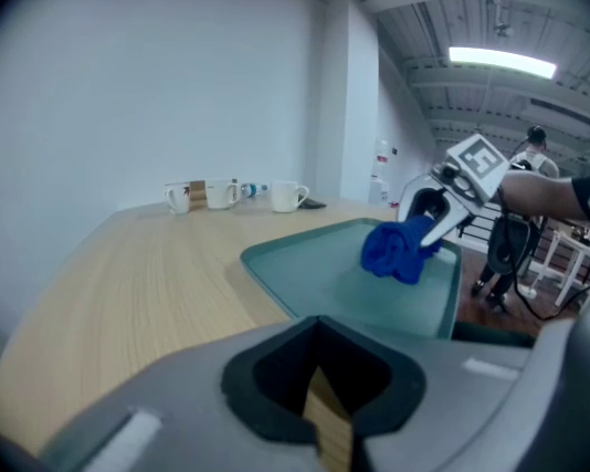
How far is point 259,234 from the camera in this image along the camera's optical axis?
0.333 metres

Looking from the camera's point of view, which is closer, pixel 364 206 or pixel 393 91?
pixel 364 206

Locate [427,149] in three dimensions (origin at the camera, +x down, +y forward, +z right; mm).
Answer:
(-2226, 3227, 3330)

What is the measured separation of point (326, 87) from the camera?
965 mm

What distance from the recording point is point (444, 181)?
7.35 inches

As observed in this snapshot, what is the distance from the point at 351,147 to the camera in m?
1.054

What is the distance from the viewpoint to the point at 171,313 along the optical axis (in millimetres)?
134

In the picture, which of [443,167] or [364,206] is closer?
[443,167]

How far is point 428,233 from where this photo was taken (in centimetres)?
19.1

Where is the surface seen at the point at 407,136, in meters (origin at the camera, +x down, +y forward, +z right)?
(-1.829, 2.378, 2.012)

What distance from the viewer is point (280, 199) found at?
1.541 ft

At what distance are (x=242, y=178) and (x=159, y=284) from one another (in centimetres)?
82.8

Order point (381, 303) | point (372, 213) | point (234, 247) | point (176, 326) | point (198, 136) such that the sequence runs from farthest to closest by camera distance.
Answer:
point (198, 136), point (372, 213), point (234, 247), point (381, 303), point (176, 326)

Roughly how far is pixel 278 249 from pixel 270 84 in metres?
1.056

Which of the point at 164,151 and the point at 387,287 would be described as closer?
the point at 387,287

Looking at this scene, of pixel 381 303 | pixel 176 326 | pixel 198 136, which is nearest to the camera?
pixel 176 326

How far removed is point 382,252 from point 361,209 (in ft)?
1.551

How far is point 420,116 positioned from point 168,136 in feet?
14.479

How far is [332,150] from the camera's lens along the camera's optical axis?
42.36 inches

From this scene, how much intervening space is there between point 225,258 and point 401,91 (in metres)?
3.518

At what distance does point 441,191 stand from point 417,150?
3.954m

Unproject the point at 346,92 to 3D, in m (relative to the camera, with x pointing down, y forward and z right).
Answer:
(-0.968, 0.877, 0.328)

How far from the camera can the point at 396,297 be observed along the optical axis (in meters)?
0.162
